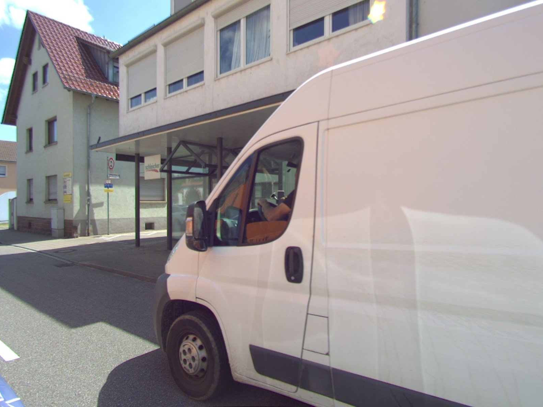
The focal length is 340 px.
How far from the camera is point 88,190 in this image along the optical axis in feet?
51.5

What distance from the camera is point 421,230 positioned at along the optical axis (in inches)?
65.4

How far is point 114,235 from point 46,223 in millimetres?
4027

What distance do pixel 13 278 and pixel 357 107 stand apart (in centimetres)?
869

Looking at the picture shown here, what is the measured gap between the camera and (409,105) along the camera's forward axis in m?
1.79

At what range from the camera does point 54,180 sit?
55.8 feet

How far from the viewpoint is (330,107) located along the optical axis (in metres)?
2.09

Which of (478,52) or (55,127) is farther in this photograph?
(55,127)

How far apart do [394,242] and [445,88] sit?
154cm

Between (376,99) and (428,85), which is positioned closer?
(428,85)

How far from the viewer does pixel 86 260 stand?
9930 mm

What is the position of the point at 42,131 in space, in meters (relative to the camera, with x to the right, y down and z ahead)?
(-12.49, -3.81, 17.79)

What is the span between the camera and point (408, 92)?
1.82m

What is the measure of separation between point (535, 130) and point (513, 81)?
0.23 m

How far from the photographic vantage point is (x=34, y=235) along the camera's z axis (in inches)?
727

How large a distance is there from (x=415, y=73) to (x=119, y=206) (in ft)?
57.4

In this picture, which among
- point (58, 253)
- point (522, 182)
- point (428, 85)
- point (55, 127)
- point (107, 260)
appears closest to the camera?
point (522, 182)

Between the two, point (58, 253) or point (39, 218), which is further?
point (39, 218)

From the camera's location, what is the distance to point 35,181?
18.5 m

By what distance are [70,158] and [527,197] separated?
17.5 meters

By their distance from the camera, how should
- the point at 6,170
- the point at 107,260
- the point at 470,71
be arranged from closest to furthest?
the point at 470,71
the point at 107,260
the point at 6,170

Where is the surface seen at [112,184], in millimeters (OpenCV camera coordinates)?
(-8064, -933, 16767)

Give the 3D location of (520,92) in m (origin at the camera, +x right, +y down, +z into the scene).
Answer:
(1.09, -0.47, 1.54)
